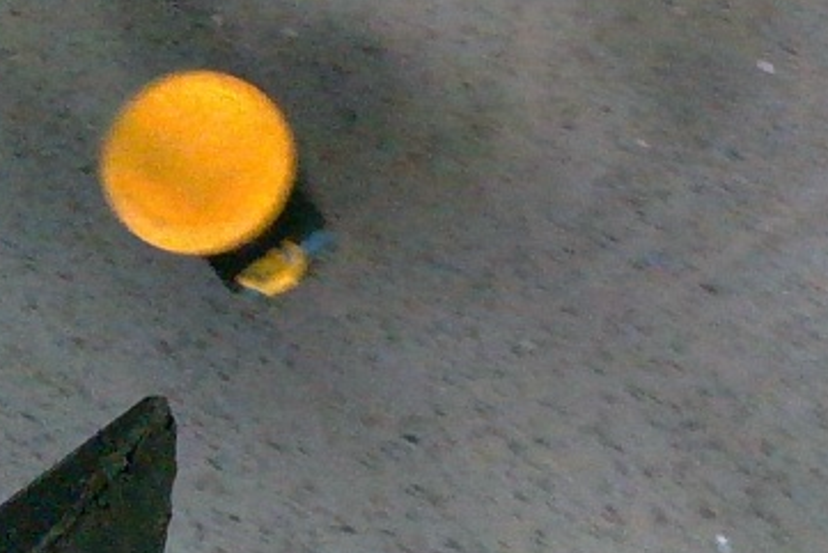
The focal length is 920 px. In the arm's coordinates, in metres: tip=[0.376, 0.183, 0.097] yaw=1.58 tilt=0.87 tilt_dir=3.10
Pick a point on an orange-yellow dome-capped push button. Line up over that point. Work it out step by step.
Orange-yellow dome-capped push button: pixel (200, 145)
Going straight down, the gripper lands at: (471, 501)
Error right in the picture ≈ -0.058 m
Error up in the picture ≈ 0.062 m
Picture right, in the arm's axes = (cos(yaw), sin(yaw)) = (cos(1.58), sin(1.58)) = (-0.009, 1.000)
Picture up, in the arm's axes = (-sin(yaw), cos(yaw)) = (-1.000, -0.009)
Move = error right * picture right + error up * picture up = -0.058 * (-0.009, 1.000) + 0.062 * (-1.000, -0.009) = (-0.061, -0.059) m
Goal = tip + move = (0.376, 0.183) + (-0.061, -0.059) = (0.315, 0.124) m
Distance to move = sqrt((-0.061)^2 + (-0.059)^2) = 0.085 m
Lined up to begin with (within 0.02 m)? 0.085 >= 0.02, so no
